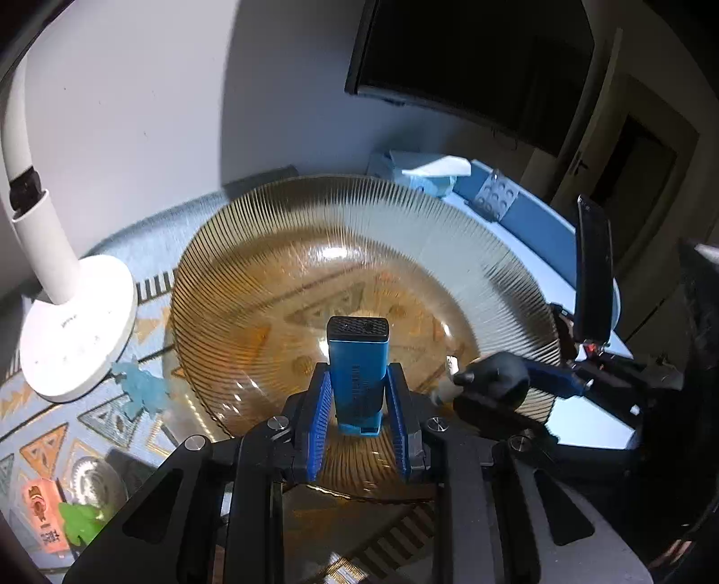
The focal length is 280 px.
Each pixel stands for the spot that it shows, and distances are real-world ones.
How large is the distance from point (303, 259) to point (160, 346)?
0.150 meters

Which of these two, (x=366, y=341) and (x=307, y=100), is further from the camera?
(x=307, y=100)

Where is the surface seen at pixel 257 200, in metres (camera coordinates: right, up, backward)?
(-0.081, 0.082, -0.208)

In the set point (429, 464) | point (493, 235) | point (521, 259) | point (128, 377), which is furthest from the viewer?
point (521, 259)

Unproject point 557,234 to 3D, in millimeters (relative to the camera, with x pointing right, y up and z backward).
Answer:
(338, 110, -365)

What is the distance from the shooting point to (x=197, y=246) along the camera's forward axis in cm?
15.7

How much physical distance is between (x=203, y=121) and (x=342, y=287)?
0.764 ft

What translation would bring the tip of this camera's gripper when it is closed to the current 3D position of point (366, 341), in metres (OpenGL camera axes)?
(0.004, 0.020, 0.031)

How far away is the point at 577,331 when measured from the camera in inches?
8.30

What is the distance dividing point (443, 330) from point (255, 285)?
17.0 centimetres

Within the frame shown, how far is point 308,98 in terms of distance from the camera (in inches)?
10.50

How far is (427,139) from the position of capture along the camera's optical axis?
1.468 feet

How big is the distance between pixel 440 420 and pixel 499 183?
0.466 m

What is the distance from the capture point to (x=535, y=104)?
0.377 meters

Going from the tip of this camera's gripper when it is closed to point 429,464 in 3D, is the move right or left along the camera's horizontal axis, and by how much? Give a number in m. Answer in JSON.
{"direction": "right", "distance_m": 0.021}

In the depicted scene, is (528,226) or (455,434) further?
(528,226)

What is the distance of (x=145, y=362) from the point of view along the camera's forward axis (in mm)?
161

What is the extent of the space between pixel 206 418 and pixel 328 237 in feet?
0.651

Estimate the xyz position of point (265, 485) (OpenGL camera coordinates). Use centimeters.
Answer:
(-2.2, -4.4, -5.2)

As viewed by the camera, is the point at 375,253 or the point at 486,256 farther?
the point at 375,253

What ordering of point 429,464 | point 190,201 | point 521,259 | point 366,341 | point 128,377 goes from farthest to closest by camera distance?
1. point 521,259
2. point 190,201
3. point 128,377
4. point 366,341
5. point 429,464

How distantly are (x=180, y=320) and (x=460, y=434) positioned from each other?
137 mm

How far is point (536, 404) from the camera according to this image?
0.434ft

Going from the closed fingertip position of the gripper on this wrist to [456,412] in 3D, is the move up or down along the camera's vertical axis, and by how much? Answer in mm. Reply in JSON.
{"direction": "down", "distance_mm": 26}

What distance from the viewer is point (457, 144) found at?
51.7 centimetres

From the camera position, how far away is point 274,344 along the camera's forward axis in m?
0.197

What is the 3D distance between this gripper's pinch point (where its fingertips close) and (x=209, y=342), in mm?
88
